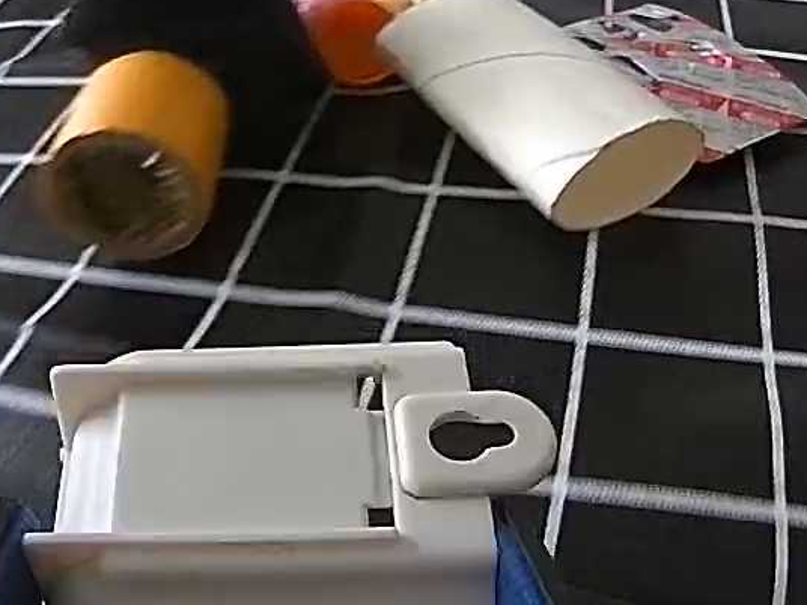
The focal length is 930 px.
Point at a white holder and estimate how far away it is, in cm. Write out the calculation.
Pixel: (276, 521)
Edges: (35, 538), (494, 521)
Size in the image = √((494 − 35)² + (538 − 521)²) = 459 px
Physical size ≈ 5.7 cm
Depth = focal length × physical size ÷ size in the image = 930 × 5.7 ÷ 459 = 11.5 cm
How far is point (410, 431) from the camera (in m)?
0.117
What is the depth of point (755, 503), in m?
0.174
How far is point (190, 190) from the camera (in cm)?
25.0
